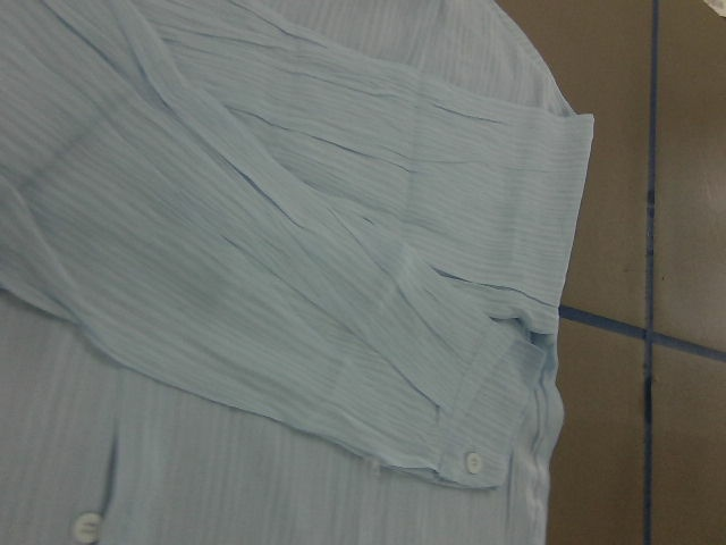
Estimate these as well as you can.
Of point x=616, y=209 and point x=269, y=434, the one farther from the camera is point x=616, y=209.
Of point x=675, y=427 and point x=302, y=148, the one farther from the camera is point x=675, y=427.
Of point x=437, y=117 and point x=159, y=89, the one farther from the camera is point x=437, y=117.
